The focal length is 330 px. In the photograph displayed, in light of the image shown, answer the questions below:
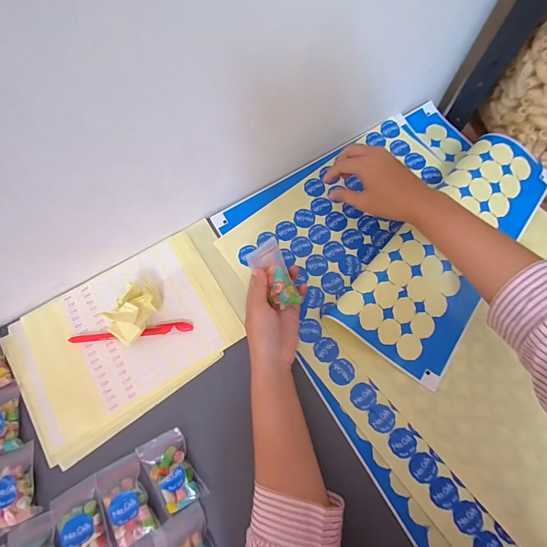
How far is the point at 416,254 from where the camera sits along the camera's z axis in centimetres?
37.5

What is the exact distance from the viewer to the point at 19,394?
0.382 metres

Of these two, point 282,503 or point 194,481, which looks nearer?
point 282,503

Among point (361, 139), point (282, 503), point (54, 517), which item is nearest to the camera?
point (282, 503)

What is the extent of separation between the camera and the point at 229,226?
44.1cm

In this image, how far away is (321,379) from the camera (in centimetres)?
37.4

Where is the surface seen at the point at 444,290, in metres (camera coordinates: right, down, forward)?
(0.200, 0.020, 0.381)

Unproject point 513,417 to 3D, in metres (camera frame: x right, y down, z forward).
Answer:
(0.263, 0.157, 0.356)

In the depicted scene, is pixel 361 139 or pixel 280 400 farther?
pixel 361 139

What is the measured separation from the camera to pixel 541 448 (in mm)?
345

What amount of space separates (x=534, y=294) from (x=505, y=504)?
23.1 cm

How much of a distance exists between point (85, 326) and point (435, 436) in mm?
426

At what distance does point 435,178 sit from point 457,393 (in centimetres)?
28.1

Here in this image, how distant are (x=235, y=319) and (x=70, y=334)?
0.204 metres

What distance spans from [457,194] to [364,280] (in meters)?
0.162

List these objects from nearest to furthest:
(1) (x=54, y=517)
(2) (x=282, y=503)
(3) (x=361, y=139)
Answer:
(2) (x=282, y=503) < (1) (x=54, y=517) < (3) (x=361, y=139)

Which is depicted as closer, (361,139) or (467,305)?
(467,305)

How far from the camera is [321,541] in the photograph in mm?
281

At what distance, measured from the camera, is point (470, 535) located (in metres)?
0.323

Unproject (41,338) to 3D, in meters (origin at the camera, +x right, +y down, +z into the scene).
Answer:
(-0.284, 0.080, 0.399)

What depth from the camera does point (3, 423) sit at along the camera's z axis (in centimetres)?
36.2

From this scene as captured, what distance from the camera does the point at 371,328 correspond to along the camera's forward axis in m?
0.361

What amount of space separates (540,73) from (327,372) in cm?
41.4
